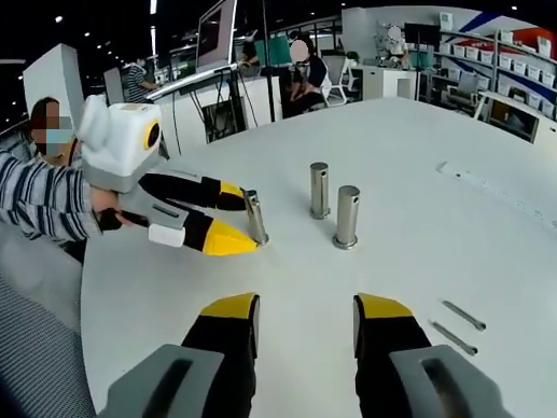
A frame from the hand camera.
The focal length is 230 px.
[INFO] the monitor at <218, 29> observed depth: 21 inches
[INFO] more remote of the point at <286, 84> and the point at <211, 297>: the point at <286, 84>
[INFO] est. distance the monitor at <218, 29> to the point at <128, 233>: 25 inches
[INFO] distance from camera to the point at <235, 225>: 11 inches
